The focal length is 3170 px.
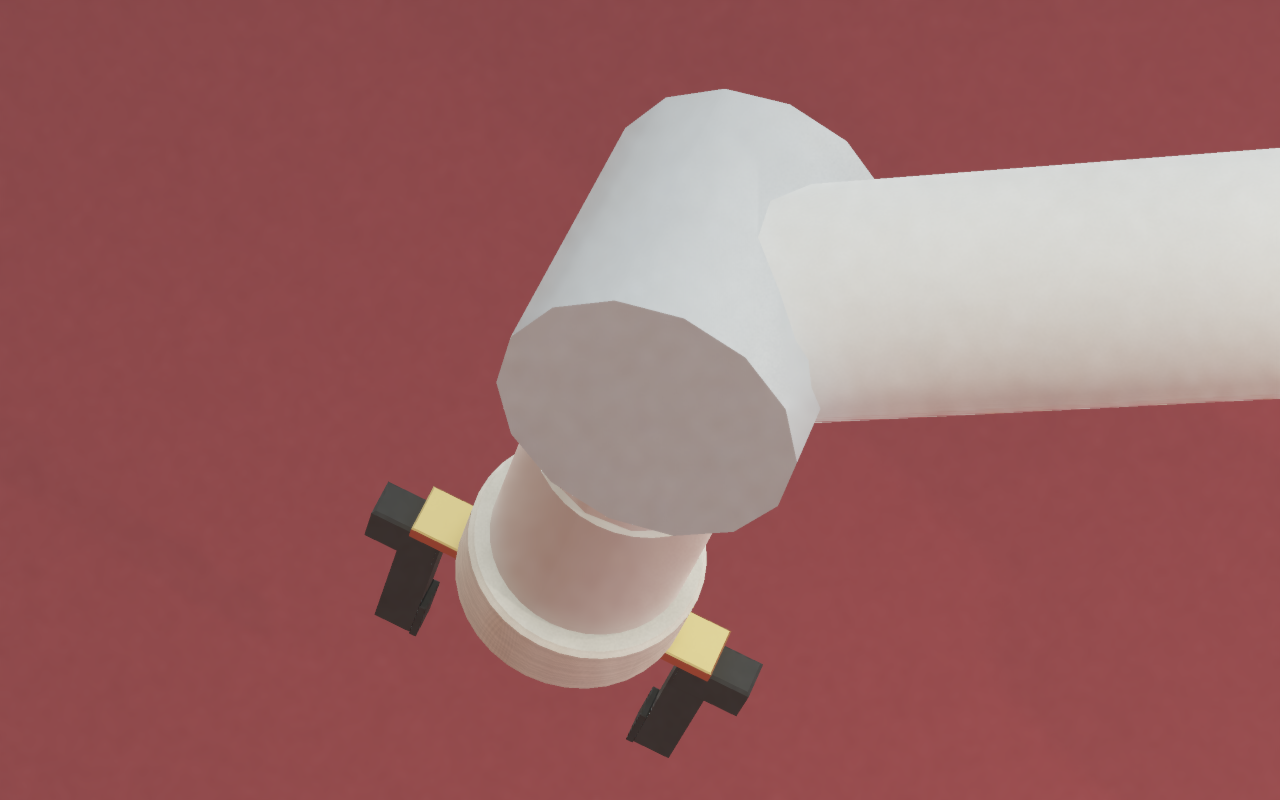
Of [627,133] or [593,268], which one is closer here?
[593,268]

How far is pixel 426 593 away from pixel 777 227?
0.878 ft

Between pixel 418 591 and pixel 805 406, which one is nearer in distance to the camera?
pixel 805 406

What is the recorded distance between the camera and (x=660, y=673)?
1.16m

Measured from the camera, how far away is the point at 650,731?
100.8 cm

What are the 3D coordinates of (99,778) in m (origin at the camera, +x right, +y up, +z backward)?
(-0.191, -0.134, -1.120)

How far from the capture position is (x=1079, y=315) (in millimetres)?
750

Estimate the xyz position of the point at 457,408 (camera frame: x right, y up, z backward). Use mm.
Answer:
(-72, -3, -1254)

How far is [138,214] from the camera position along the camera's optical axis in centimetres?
133.2

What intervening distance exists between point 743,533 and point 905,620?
73mm

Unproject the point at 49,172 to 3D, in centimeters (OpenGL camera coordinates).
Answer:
(-25.1, 9.7, -135.0)

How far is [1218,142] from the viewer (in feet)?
4.51

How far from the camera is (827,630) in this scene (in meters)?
1.18

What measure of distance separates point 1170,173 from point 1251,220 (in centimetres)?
2.6

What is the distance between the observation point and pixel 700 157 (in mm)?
794

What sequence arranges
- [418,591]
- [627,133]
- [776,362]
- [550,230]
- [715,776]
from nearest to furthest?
[776,362]
[627,133]
[418,591]
[715,776]
[550,230]

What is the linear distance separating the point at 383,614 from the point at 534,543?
0.464ft

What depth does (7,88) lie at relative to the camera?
1.39 m

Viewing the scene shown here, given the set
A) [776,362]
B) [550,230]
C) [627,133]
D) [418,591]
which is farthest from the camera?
[550,230]

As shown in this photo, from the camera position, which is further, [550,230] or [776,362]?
[550,230]

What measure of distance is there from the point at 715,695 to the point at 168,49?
1.829 feet

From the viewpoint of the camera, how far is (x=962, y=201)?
2.519 ft
